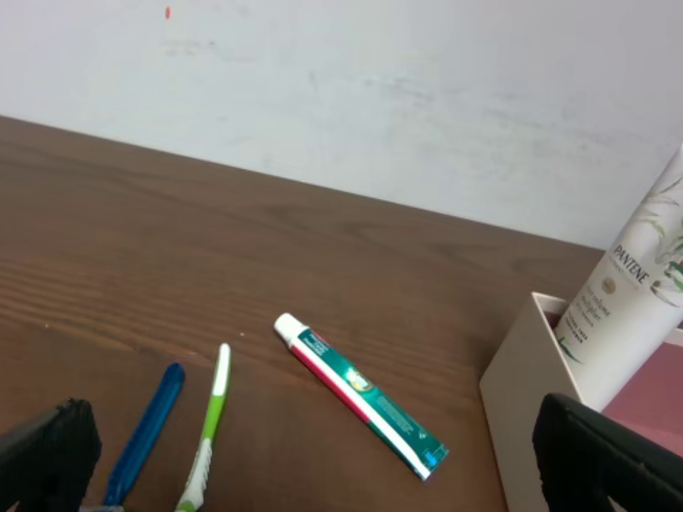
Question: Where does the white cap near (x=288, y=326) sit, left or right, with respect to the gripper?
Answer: Left

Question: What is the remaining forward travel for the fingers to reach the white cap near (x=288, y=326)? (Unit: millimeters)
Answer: 214 mm

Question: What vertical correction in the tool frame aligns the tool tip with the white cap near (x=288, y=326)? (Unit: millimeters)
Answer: 124 mm down

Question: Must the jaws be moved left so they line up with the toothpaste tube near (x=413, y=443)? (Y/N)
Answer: N

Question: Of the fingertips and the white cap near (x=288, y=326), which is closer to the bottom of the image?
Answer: The fingertips

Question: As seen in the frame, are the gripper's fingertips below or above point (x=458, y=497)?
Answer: Above

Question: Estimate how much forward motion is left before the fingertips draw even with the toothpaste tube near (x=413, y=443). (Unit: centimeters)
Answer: 13.6 cm

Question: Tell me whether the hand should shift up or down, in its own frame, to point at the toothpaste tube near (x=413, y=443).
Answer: Down

